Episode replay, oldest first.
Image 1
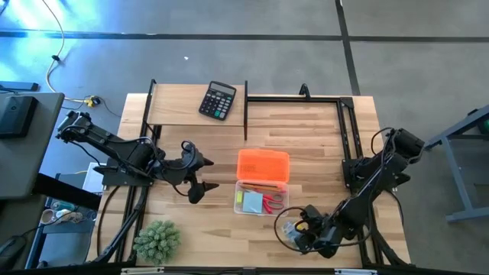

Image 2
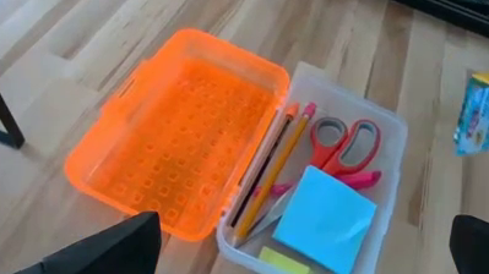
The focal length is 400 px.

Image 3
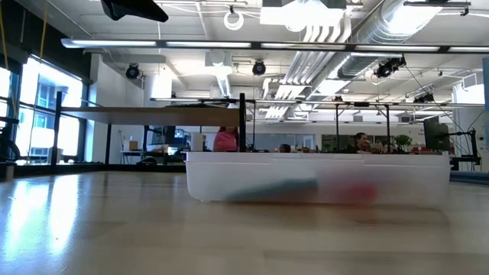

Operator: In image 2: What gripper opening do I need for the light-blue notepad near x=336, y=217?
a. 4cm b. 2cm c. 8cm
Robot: c
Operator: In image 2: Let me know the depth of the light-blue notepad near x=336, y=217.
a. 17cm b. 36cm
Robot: b
